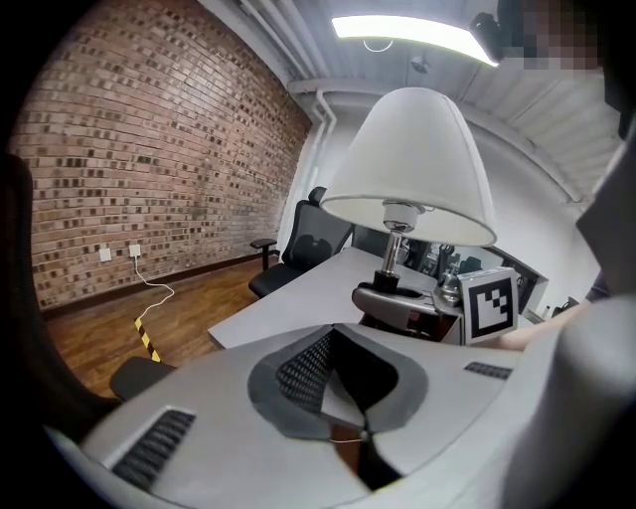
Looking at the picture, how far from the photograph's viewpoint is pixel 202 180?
3.346 ft

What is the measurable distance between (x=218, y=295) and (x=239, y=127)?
1.641m

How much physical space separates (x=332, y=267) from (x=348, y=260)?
203 mm

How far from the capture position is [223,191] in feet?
4.152

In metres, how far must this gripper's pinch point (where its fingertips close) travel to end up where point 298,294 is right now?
0.292

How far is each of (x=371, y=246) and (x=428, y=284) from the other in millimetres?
927

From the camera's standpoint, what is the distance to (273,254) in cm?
239.4

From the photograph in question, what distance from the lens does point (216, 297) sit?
3.727 ft

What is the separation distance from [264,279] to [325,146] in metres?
1.866

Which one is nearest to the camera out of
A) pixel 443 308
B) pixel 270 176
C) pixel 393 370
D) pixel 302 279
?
pixel 393 370

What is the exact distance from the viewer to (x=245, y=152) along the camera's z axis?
130.5cm

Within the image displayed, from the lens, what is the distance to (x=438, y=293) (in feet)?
0.516

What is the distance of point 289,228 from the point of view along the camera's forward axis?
90.41 inches

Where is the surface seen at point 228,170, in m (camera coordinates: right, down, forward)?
(-1.011, -0.786, 1.220)

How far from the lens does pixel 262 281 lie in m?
0.885

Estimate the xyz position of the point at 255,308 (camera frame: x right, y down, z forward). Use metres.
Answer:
(-0.152, 0.122, 0.278)

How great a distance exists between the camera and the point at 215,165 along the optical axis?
1071 millimetres

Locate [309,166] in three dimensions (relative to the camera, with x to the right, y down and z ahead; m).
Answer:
(-0.277, -1.138, 1.890)

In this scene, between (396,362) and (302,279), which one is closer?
(396,362)

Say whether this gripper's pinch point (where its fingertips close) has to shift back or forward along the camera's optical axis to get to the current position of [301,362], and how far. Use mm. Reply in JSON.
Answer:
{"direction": "back", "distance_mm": 39}

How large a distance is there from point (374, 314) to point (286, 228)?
91.03 inches

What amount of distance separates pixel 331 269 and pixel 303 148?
7.550ft

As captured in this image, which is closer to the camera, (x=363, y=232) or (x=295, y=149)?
(x=363, y=232)

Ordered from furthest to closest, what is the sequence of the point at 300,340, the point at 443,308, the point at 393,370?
the point at 443,308 → the point at 300,340 → the point at 393,370

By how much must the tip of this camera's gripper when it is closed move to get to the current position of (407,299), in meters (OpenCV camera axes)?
(0.079, 0.003, 0.041)

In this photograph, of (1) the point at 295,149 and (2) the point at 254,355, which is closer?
(2) the point at 254,355

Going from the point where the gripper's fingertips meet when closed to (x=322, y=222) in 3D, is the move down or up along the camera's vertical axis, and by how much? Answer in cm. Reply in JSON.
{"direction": "up", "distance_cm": 27.4}
